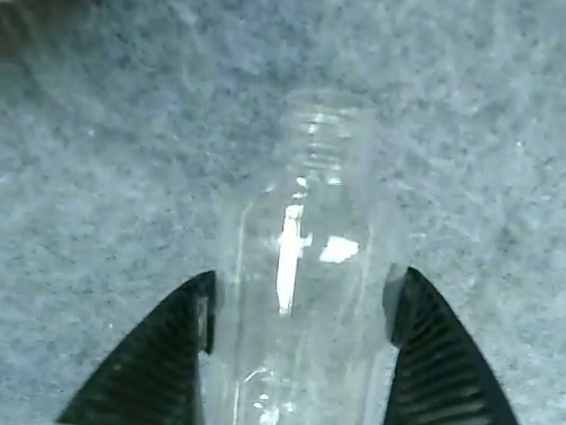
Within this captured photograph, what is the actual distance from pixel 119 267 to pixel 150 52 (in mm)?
69

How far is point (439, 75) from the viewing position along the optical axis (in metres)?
0.115

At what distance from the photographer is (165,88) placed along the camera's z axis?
12.6 cm

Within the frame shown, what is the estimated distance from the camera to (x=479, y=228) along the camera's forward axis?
13.6cm

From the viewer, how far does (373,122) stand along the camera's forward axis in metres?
0.123

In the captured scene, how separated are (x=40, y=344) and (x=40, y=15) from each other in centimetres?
11.4

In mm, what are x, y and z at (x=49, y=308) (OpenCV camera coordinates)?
(-76, 31, 173)

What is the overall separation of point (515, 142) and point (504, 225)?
0.082 feet

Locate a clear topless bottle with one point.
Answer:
(300, 260)

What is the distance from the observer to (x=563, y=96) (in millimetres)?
114

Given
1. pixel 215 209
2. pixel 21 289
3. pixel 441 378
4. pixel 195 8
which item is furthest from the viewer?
pixel 21 289

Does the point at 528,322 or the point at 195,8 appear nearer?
the point at 195,8

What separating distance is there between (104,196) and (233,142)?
0.138ft

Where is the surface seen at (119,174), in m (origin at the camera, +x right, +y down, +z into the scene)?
(-0.045, -0.011, 0.142)

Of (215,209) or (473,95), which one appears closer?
(473,95)

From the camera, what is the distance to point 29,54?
12.6 cm

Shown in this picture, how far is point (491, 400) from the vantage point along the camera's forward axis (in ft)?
0.272

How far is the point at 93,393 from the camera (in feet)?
0.274
